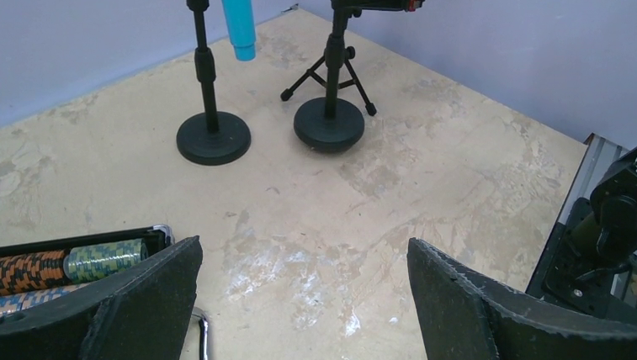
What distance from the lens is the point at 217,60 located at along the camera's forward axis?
711 millimetres

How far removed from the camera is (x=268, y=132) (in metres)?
0.586

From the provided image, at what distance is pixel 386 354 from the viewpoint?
1.223 feet

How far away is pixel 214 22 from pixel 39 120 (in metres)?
0.388

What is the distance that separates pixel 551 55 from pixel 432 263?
699 millimetres

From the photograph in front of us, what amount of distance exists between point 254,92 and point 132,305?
0.598 meters

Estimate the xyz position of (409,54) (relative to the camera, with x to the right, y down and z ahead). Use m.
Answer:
(0.207, -0.285, 0.821)

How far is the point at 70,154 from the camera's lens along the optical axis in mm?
512

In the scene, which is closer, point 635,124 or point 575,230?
point 575,230

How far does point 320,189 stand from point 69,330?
0.449 meters

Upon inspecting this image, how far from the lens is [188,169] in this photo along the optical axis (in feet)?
1.694

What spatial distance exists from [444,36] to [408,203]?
42.4 centimetres

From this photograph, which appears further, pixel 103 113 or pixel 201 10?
pixel 103 113

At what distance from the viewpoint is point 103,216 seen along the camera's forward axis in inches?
17.68

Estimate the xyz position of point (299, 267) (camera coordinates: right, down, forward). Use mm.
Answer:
(-22, 105, 430)

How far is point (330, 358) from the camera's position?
365 millimetres

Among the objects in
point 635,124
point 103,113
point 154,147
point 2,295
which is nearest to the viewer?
point 2,295

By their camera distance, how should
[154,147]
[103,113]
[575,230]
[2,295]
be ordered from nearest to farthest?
[2,295], [575,230], [154,147], [103,113]

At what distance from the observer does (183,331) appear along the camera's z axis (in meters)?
0.127

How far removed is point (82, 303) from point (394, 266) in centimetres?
40.1

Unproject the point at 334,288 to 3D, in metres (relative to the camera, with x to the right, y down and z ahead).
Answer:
(0.019, 0.126, 0.418)

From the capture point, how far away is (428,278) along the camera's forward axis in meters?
0.118

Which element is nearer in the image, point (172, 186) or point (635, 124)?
point (172, 186)
